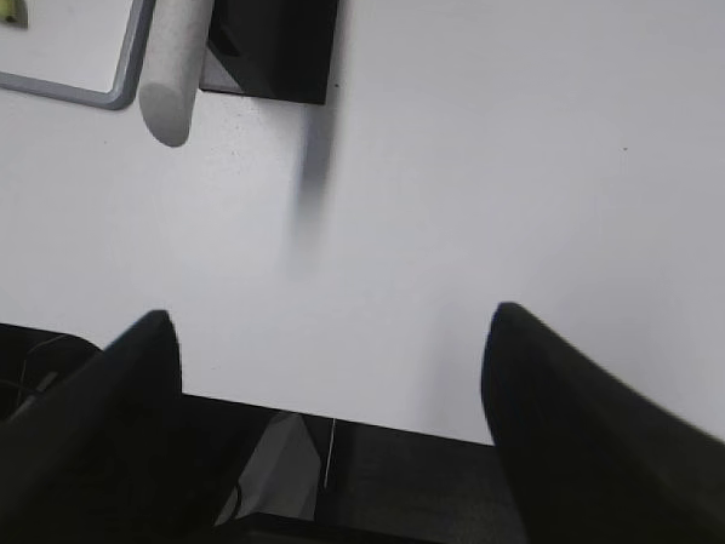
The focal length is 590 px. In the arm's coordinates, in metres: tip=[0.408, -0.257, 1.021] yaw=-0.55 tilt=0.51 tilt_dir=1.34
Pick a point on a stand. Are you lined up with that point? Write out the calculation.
Stand: at (274, 30)
Going straight down, the gripper lands at: (394, 294)
Offset right in the image: about -0.064 m
Offset up in the image: about 0.150 m
Image right, in the arm's axes = (cos(yaw), sin(yaw)) = (cos(-0.55), sin(-0.55)) = (0.853, -0.523)
Image up, in the arm's axes = (-sin(yaw), cos(yaw)) = (0.523, 0.853)
Move = offset right * image right + offset up * image up = -0.064 * (0.853, -0.523) + 0.150 * (0.523, 0.853) = (0.024, 0.161) m
Goal = tip + move = (0.408, -0.257) + (0.024, 0.161) = (0.432, -0.096) m
Distance to move = sqrt(0.024^2 + 0.161^2) = 0.163 m
Lined up (within 0.02 m)? 0.163 >= 0.02, so no
